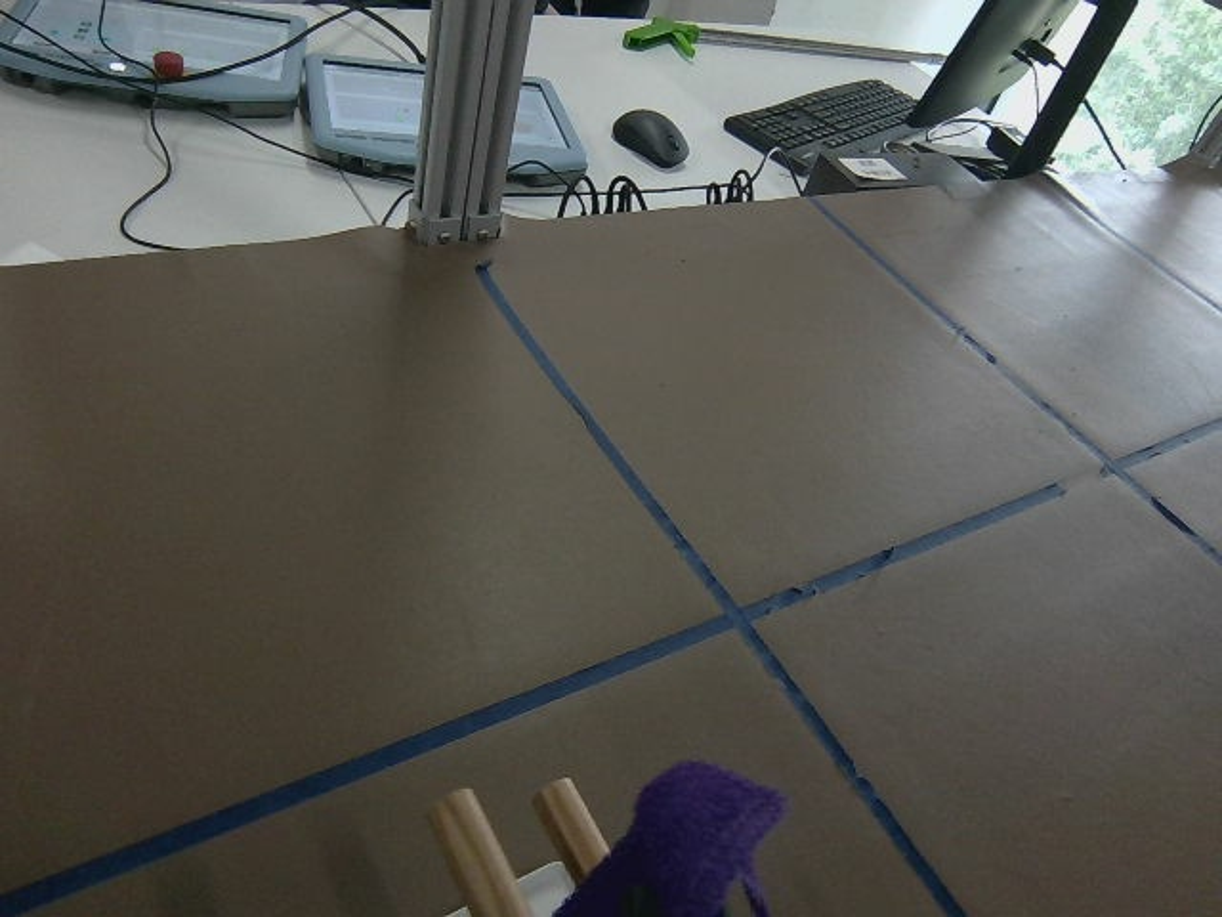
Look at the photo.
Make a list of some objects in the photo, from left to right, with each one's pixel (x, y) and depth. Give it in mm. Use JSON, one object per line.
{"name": "black computer mouse", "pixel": [650, 134], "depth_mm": 1113}
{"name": "green clip", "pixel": [684, 37], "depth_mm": 1420}
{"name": "black keyboard", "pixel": [862, 115], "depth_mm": 1366}
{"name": "computer monitor", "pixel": [991, 54], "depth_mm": 1041}

